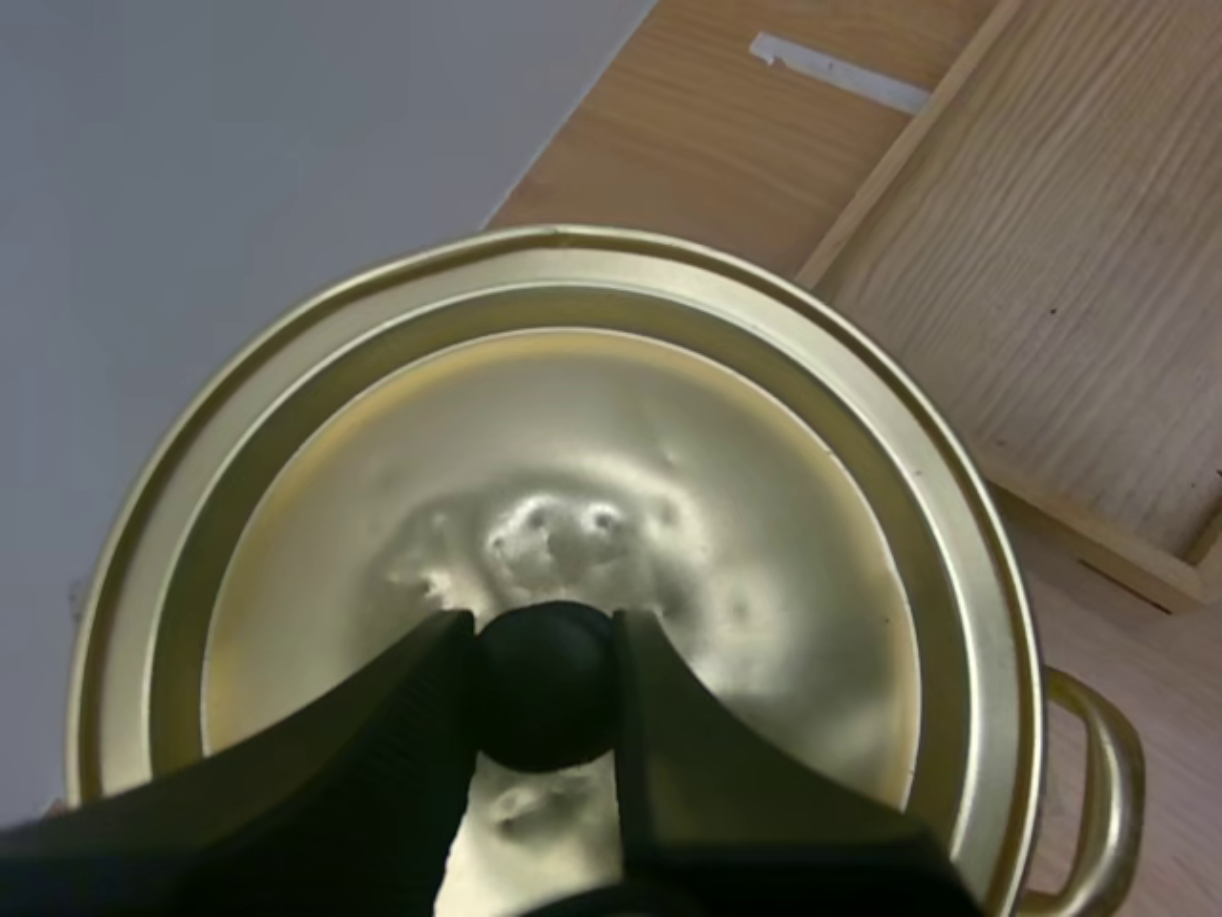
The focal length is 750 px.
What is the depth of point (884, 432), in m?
0.14
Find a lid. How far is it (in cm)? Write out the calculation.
Pixel: (608, 419)
Opposite edges: (137, 489), (1020, 592)
Apparent size = sqrt((1020 - 137)^2 + (592 - 489)^2) = 889 px
Physical size: about 15.8 cm
Depth = focal length * physical size / apparent size = 750 * 15.8 / 889 = 13.3 cm
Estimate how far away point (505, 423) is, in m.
0.14
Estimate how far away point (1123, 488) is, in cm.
23.7
